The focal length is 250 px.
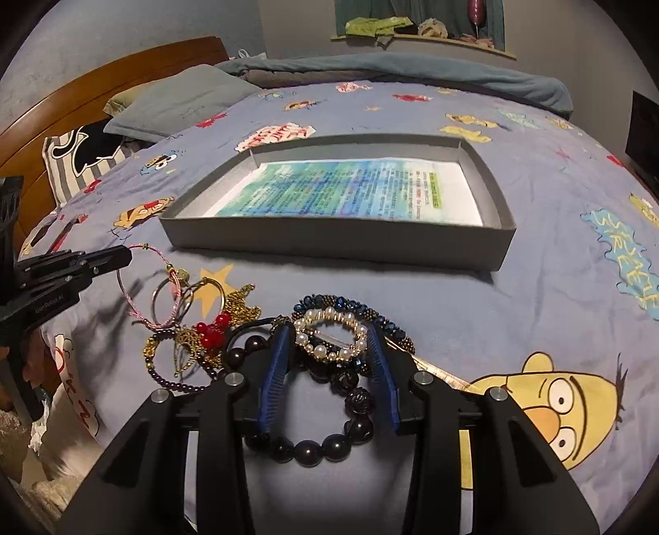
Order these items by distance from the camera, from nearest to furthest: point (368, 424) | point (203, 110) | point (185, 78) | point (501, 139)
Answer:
point (368, 424) < point (501, 139) < point (203, 110) < point (185, 78)

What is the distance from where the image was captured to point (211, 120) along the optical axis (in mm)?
665

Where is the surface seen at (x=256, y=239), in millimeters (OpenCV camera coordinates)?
(-52, -23, 184)

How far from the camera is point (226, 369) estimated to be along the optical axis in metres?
0.135

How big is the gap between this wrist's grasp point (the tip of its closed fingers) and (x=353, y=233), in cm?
6.6

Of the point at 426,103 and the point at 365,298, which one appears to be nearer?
the point at 365,298

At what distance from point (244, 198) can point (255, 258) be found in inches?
4.54

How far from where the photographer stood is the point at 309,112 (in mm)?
567

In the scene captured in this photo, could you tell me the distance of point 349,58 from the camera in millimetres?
884

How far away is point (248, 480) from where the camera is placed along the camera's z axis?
9.8cm

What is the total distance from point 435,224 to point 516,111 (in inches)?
33.42

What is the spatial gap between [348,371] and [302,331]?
0.035 metres

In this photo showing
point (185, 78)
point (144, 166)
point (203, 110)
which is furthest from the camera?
point (185, 78)

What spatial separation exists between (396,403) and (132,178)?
696mm

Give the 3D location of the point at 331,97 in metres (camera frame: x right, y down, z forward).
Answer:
(0.018, -0.551, 0.676)

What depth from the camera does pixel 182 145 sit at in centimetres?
53.8

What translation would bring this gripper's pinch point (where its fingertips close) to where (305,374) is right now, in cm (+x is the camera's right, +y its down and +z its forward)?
(-1.3, 2.2, 0.4)

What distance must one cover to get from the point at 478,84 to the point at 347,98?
2.146ft

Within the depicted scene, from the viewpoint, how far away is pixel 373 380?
0.123m

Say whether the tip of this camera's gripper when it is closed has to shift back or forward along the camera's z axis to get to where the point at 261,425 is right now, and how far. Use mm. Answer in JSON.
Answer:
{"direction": "back", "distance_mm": 67}

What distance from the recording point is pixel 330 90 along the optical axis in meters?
0.773

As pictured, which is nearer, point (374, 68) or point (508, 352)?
point (508, 352)

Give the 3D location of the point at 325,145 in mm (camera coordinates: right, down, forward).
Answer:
(0, -161, 302)

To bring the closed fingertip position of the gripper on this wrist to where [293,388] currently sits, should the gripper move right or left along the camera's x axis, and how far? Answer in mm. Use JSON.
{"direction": "left", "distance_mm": 19}

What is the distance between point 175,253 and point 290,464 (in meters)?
0.215

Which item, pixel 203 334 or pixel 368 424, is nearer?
pixel 368 424

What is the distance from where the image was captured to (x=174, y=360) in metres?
0.148
